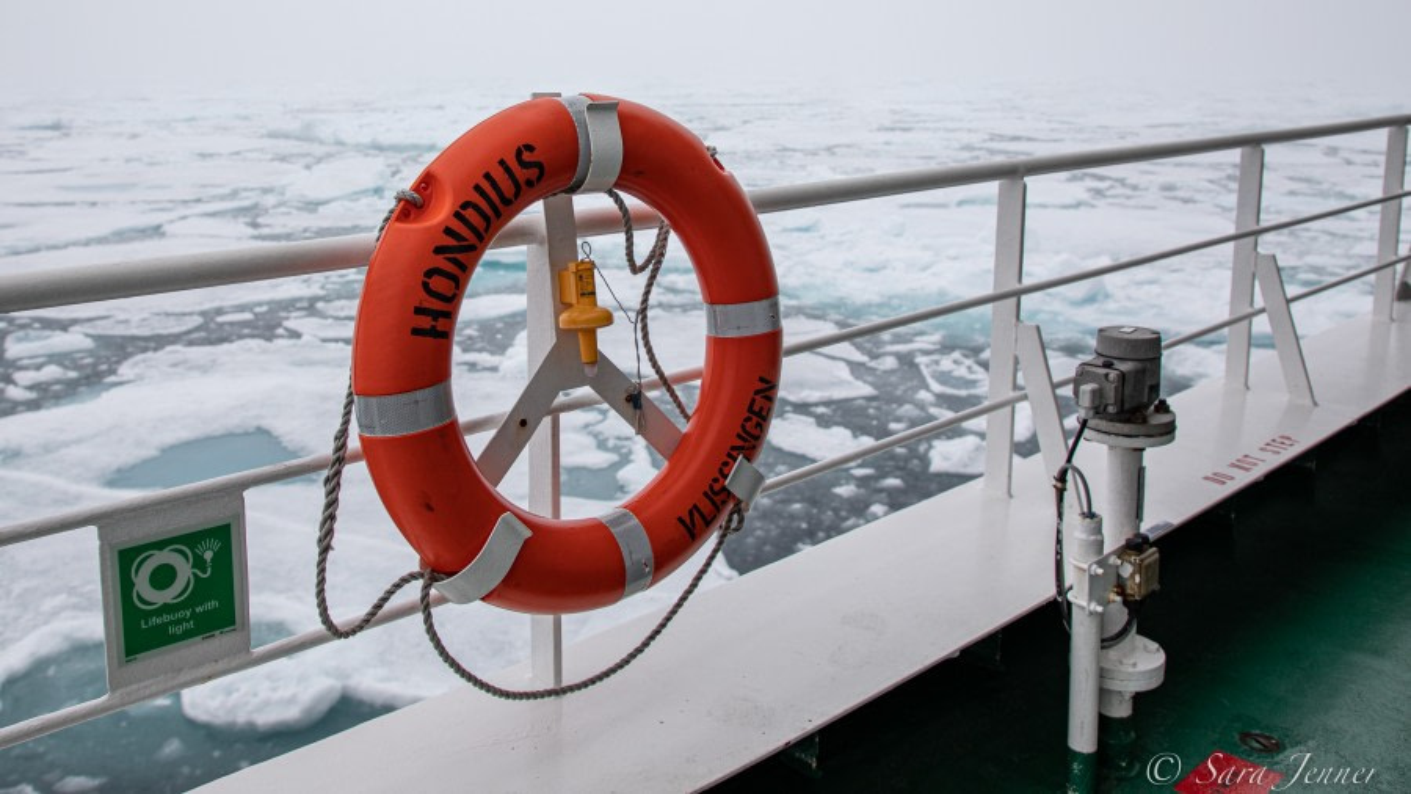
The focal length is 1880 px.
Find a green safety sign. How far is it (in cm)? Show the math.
Position in the image: (176, 589)
Edge pixels: (121, 650), (232, 539)
Span in pixels = √((232 − 121)² + (650 − 539)²) = 157 px
True span ≈ 20.9 cm
Distance = focal length × true span / span in pixels = 1880 × 20.9 / 157 = 250.3 cm
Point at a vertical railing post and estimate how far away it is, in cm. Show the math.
Position in the image: (549, 427)
Edge pixels: (540, 681), (554, 196)
Span in pixels = √((554 − 540)² + (681 − 196)²) = 485 px
True span ≈ 71.3 cm
Distance = focal length × true span / span in pixels = 1880 × 71.3 / 485 = 276.4 cm
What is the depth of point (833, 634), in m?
3.206
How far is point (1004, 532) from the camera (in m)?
3.649
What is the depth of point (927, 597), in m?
3.347
